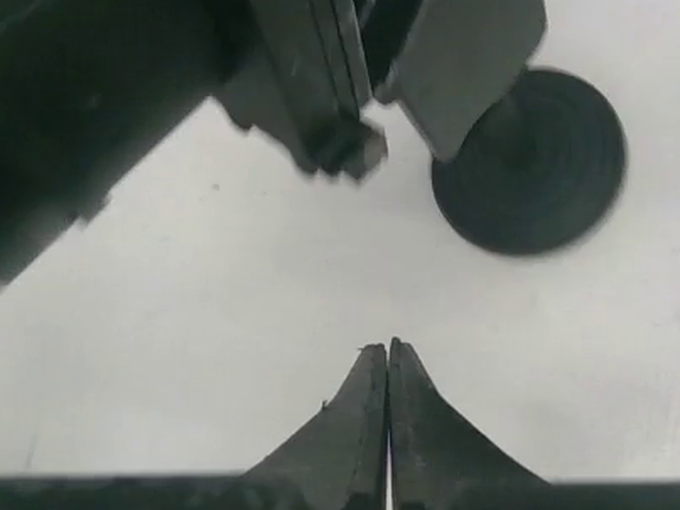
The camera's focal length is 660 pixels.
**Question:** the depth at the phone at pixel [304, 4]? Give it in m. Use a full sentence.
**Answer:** The phone at pixel [304, 4] lies at roughly 0.106 meters from the camera.

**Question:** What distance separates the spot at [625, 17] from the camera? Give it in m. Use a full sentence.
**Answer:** The spot at [625, 17] lies at roughly 0.391 meters from the camera.

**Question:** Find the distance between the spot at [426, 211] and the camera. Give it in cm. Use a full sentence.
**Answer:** Measured from the camera, the spot at [426, 211] is 40.0 centimeters away.

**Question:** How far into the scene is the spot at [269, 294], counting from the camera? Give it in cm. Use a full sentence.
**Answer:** From the viewpoint of this photo, the spot at [269, 294] is 42.2 centimeters away.

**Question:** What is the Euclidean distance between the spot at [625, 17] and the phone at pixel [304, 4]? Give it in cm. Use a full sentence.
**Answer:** distance from the spot at [625, 17] to the phone at pixel [304, 4] is roughly 35.3 centimeters

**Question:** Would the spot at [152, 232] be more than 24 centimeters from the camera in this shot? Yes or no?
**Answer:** Yes.

